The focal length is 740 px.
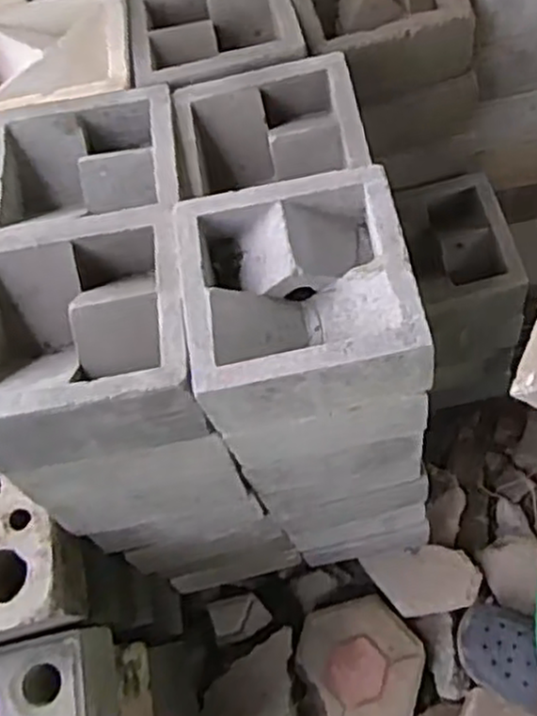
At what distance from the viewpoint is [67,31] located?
2.995ft

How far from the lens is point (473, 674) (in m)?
1.058

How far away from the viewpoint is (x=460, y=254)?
102.7 cm

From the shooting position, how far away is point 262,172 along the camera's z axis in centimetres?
81.6

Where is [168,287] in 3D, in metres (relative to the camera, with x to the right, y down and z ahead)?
(-0.085, -0.062, 0.656)

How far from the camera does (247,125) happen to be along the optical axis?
81.5 cm

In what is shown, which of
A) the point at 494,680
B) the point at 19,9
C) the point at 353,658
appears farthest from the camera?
the point at 353,658

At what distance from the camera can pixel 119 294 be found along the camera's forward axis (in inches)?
26.28

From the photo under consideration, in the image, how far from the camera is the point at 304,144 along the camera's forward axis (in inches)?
30.15

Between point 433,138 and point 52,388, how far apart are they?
0.612 m

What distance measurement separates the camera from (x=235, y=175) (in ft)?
2.675

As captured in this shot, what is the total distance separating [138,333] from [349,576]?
0.728 meters

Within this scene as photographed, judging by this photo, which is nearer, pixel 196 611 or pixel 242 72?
pixel 242 72

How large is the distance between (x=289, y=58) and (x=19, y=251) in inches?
14.28

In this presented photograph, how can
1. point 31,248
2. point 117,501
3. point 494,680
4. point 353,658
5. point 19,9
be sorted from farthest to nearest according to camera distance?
1. point 353,658
2. point 494,680
3. point 19,9
4. point 117,501
5. point 31,248

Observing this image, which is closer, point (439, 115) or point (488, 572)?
point (439, 115)

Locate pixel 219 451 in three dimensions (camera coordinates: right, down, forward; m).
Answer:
(-0.045, 0.089, 0.724)

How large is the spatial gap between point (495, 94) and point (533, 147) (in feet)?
0.474

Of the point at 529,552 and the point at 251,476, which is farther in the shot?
the point at 529,552

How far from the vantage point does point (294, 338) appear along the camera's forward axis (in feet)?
2.188

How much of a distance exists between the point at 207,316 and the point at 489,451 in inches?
32.22

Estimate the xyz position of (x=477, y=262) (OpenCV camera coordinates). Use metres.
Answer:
(0.298, -0.137, 1.022)

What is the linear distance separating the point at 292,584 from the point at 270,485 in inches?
17.38
